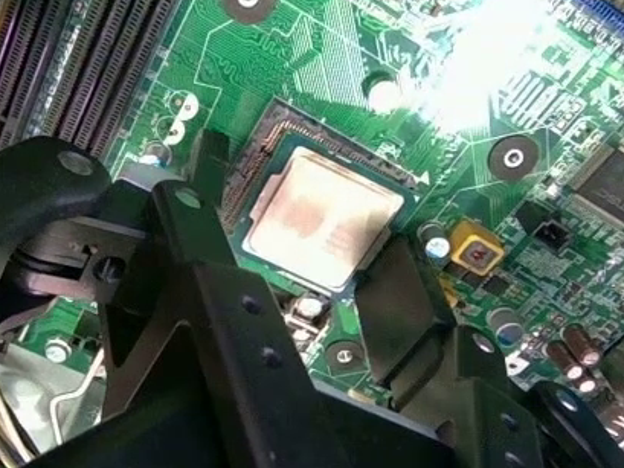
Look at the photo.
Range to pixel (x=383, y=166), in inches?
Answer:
about 6.0 inches
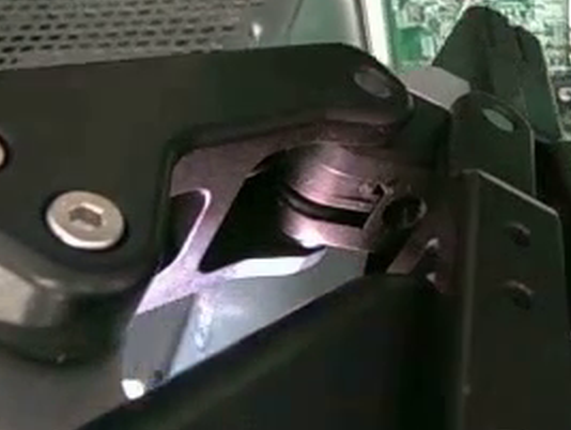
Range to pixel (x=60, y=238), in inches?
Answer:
about 2.9 inches
